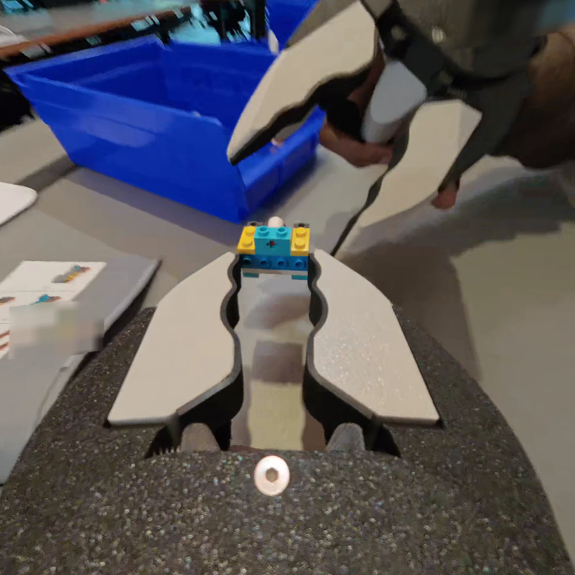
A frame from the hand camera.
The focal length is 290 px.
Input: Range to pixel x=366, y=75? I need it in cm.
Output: 13.8
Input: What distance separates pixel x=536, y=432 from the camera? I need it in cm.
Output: 17.6
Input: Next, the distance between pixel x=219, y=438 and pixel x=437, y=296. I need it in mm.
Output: 189
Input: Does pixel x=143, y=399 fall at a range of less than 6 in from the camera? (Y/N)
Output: Y
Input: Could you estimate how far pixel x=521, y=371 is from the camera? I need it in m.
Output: 0.199
